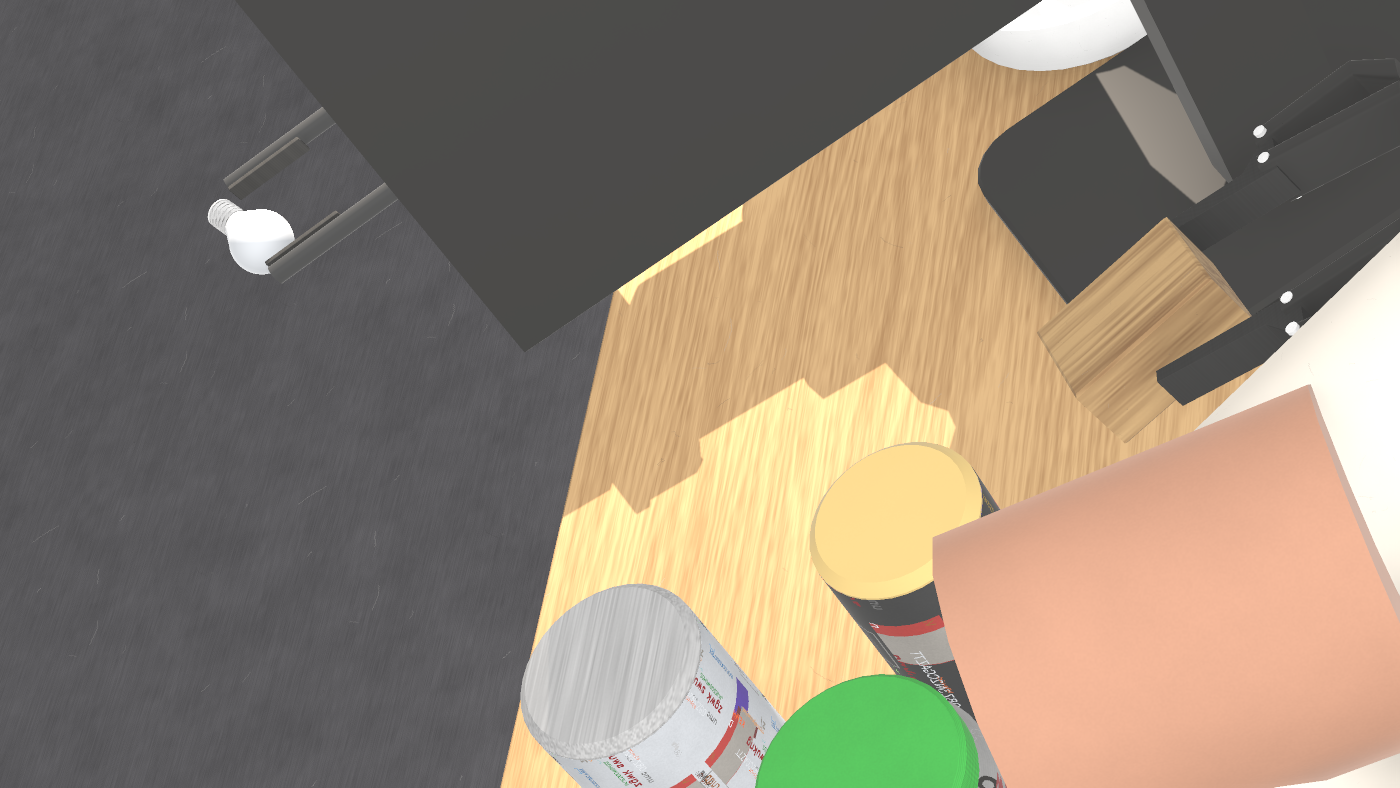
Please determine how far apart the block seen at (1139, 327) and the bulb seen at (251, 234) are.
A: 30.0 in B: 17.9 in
B
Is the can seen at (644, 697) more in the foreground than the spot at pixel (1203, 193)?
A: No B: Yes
B
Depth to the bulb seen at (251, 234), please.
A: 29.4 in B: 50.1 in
B
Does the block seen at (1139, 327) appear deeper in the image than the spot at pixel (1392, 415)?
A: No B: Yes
B
